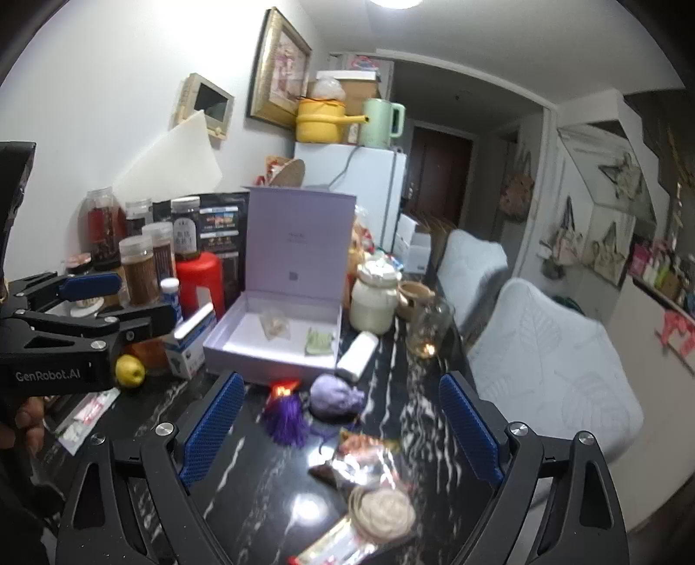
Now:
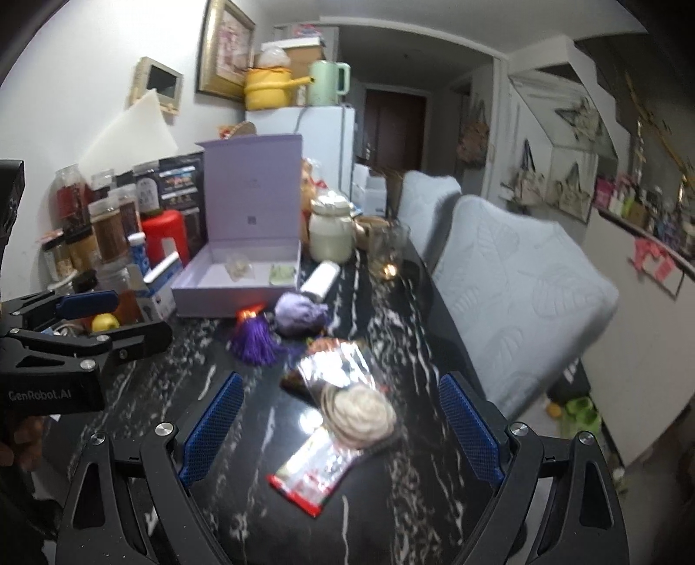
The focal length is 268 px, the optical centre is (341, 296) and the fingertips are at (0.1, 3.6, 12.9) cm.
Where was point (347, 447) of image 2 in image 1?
[366, 542]
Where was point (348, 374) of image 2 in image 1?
[378, 477]
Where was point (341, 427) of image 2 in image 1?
[364, 525]
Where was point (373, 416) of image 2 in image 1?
[395, 519]
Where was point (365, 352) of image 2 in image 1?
[396, 455]
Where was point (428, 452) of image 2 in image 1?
[437, 548]
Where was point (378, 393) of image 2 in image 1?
[403, 497]
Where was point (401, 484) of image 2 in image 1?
out of view
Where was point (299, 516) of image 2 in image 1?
out of view
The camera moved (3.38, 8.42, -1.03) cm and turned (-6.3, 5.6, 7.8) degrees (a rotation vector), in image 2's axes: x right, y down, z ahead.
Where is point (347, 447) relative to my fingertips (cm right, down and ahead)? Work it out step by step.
Match in image 1: (366, 542)
Lens distortion: too large to triangulate
Depth: about 23.3 cm
Right of the camera: about 0.6 cm
Down from the camera: about 14.8 cm
From the fingertips = (right, down, depth) - fingertips = (0.6, 14.8, 23.3) - (0.1, 3.6, 12.9) = (0.5, 11.2, 10.4) cm
Would closing now pinch that exact spot? no
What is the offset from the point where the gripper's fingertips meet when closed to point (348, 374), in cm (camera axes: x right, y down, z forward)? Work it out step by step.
Match in image 1: (378, 477)
Lens distortion: too large to triangulate
Depth: about 28.7 cm
Right of the camera: about 0.7 cm
Down from the camera: about 8.5 cm
From the fingertips = (right, down, depth) - fingertips = (0.7, 8.5, 28.7) - (0.1, 3.6, 12.9) = (0.6, 4.9, 15.8) cm
Would closing now pinch that exact spot? no
